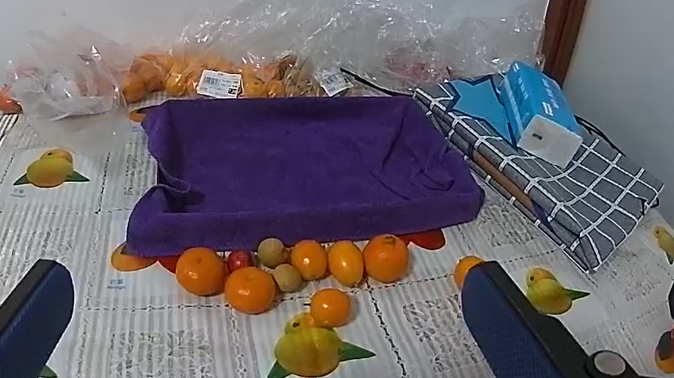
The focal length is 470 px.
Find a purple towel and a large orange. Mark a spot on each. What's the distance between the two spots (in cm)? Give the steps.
Purple towel: pixel (248, 171), depth: about 51.2 cm
Large orange: pixel (248, 287), depth: about 35.5 cm
Offset across the image: about 7.9 cm
Depth offset = 51.2 - 35.5 = 15.7 cm
Distance = sqrt(offset across the image^2 + depth offset^2) = sqrt(7.9^2 + 15.7^2) = 17.6 cm
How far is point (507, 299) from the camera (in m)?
0.089
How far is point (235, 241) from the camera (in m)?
0.414
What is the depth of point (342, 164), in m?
0.533
